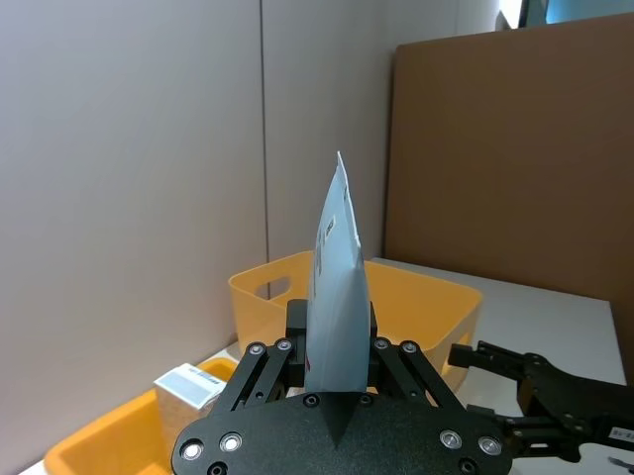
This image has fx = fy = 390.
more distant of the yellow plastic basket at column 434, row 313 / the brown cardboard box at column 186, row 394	the yellow plastic basket
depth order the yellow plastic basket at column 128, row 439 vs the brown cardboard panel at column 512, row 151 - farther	the brown cardboard panel
